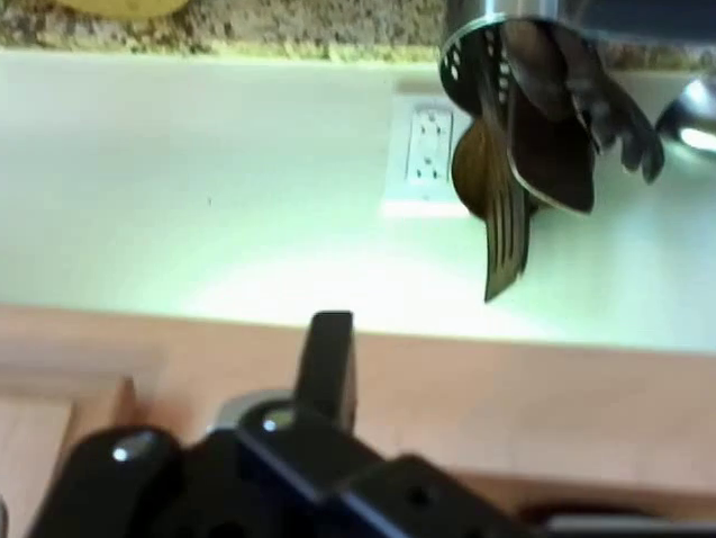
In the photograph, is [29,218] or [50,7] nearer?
[29,218]

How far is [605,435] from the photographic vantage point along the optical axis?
0.773ft

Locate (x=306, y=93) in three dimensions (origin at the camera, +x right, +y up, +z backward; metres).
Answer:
(-0.043, 0.149, -0.708)

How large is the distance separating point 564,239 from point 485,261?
0.06 m

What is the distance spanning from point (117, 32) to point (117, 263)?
0.732ft

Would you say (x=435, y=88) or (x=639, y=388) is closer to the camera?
(x=639, y=388)

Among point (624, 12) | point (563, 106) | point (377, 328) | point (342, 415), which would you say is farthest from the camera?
point (377, 328)

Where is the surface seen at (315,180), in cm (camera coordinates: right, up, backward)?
(-3.3, 7.1, -66.7)

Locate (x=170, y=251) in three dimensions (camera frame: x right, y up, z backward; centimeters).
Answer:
(-14.4, 1.3, -65.5)

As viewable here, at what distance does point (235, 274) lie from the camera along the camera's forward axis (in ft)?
2.10

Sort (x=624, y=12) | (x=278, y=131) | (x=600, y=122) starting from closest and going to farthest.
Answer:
(x=624, y=12) < (x=600, y=122) < (x=278, y=131)

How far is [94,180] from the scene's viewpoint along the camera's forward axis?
27.38 inches

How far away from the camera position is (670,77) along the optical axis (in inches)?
25.82

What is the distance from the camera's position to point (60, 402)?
24.0cm

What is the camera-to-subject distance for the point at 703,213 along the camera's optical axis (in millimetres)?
606

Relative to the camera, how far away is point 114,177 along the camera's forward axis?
2.278 ft

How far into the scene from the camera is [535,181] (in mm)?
483

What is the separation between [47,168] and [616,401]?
0.59 m

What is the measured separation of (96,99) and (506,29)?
14.95 inches

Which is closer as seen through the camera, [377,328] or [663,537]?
[663,537]

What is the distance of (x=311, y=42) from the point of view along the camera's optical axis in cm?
70.9

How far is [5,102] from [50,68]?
4.9cm

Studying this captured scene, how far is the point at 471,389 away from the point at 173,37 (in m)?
0.57
